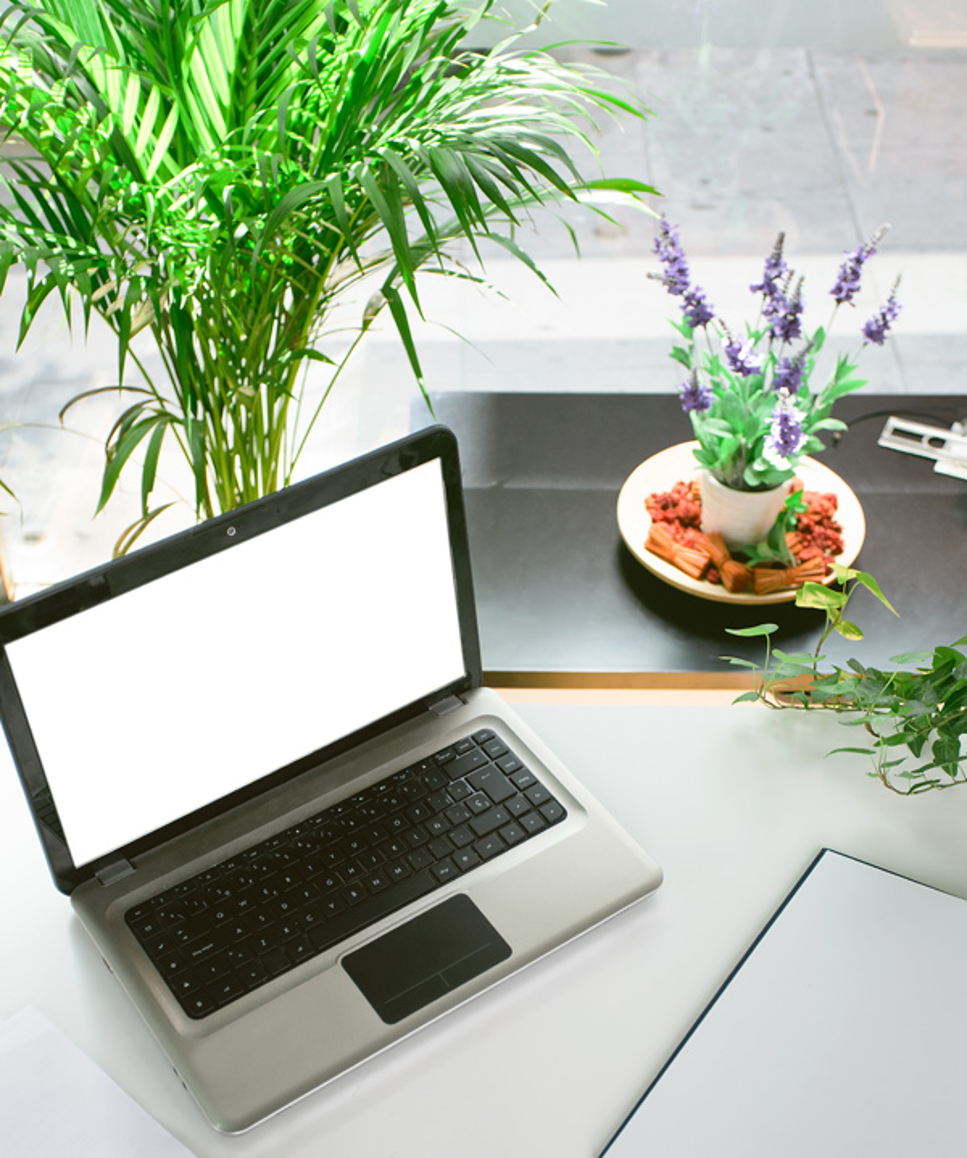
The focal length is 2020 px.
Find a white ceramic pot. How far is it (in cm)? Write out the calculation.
Location: (740, 510)
Edges: (701, 508), (779, 512)
Size in pixels = sqrt((779 - 701)^2 + (512 - 508)^2) = 78 px
Real size ≈ 6.8 cm
Distance from the camera = focal length * real size / size in pixels = 2020 * 6.8 / 78 = 176.1 cm
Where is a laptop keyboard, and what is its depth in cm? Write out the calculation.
Location: (340, 871)
Edges: (157, 965), (534, 774)
Size in pixels = sqrt((534 - 157)^2 + (965 - 774)^2) = 423 px
Real size ≈ 29.7 cm
Distance from the camera = focal length * real size / size in pixels = 2020 * 29.7 / 423 = 141.8 cm
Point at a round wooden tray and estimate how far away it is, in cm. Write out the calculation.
Location: (688, 468)
Edges: (618, 513), (863, 526)
Size in pixels = sqrt((863 - 618)^2 + (526 - 513)^2) = 245 px
Real size ≈ 22.4 cm
Distance from the camera = focal length * real size / size in pixels = 2020 * 22.4 / 245 = 184.7 cm
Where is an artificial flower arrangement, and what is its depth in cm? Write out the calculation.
Location: (756, 418)
Edges: (740, 589), (782, 234)
Size in pixels = sqrt((782 - 740)^2 + (589 - 234)^2) = 357 px
Real size ≈ 30.5 cm
Distance from the camera = focal length * real size / size in pixels = 2020 * 30.5 / 357 = 172.6 cm
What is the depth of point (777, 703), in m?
1.54
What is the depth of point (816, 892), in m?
1.42
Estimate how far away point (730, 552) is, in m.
1.78
